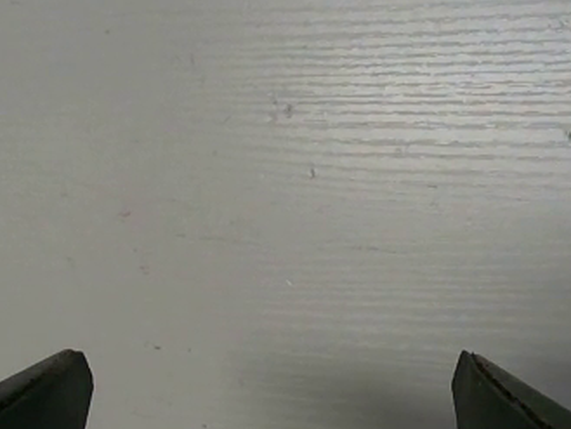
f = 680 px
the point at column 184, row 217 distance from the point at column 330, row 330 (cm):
6.8
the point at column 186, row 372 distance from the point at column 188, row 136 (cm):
8.8
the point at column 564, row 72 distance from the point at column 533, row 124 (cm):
1.7
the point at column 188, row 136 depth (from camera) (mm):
252
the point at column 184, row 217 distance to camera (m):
0.253
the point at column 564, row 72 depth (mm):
204
